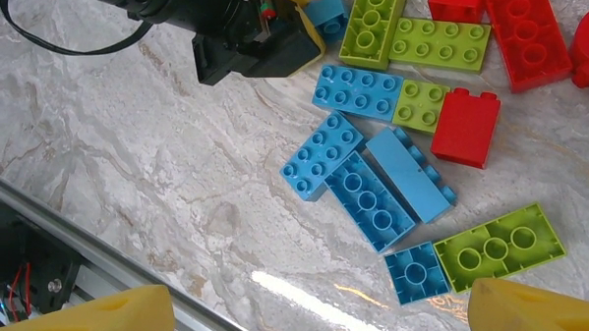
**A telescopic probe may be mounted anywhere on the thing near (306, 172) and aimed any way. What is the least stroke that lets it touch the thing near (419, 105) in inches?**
1

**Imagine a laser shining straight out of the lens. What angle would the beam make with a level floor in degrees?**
61

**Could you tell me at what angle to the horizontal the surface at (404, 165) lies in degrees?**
1

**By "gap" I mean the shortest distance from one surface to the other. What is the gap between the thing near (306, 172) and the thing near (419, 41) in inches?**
2

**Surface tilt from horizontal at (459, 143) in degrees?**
0

